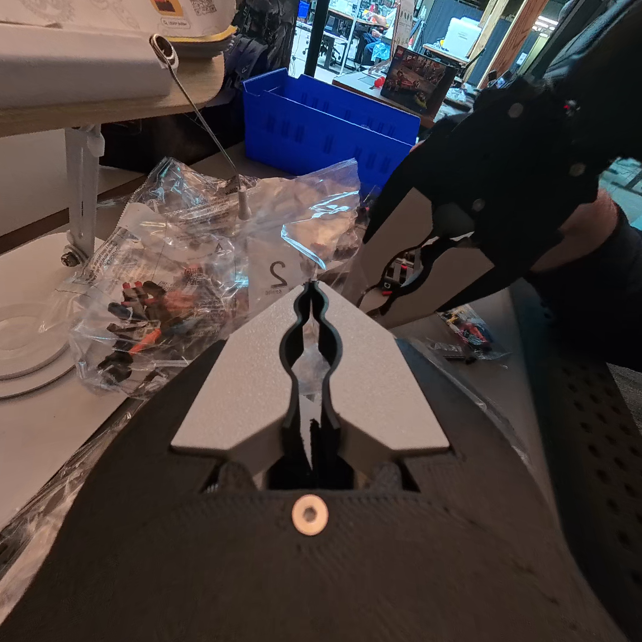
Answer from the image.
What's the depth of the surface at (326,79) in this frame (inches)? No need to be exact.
It's 152 inches away.
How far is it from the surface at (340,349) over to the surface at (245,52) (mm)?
About 539 millimetres.
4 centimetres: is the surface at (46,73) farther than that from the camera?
yes
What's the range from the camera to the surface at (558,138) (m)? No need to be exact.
Somewhere near 0.14 metres.
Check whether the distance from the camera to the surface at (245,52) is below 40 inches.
yes
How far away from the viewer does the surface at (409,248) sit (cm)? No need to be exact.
I'd estimate 17 centimetres.
